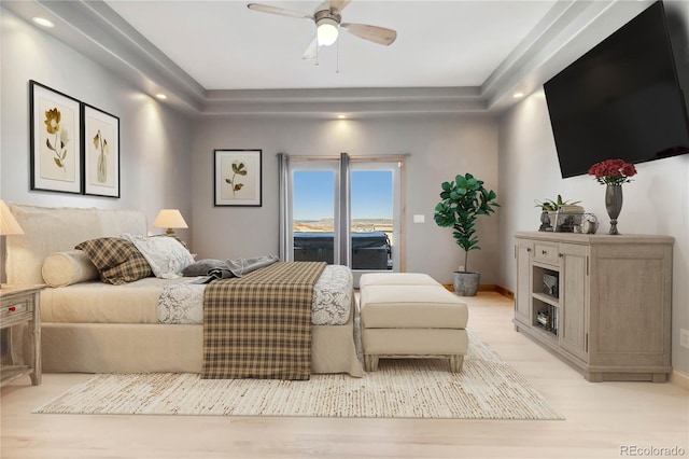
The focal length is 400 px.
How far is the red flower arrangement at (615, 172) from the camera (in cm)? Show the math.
Edges: (588, 172), (637, 172)
Physical span ≈ 34.2 cm
Span in the image = 637 − 588 = 49 px
Depth = focal length × physical span / span in the image = 400 × 34.2 / 49 = 279.2 cm
